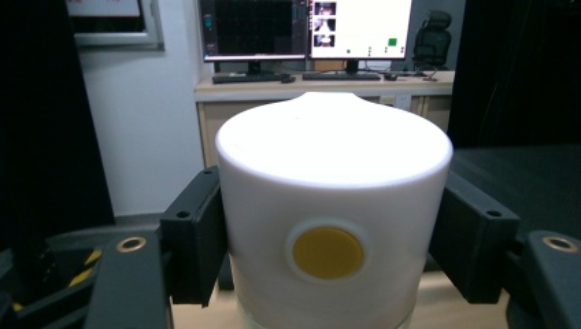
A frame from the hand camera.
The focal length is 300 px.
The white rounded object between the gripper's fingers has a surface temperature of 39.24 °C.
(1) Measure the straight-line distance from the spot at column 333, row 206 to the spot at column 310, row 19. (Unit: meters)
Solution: 1.78
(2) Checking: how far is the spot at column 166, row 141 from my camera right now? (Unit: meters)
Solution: 1.42
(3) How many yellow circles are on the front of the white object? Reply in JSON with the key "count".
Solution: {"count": 1}
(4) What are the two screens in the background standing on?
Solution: They are standing on a desk.
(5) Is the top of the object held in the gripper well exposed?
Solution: No, its top is overexposed and looks washed out to pure white.
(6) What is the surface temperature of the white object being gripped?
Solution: 39.24 °C
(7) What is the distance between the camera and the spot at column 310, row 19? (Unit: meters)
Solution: 1.64
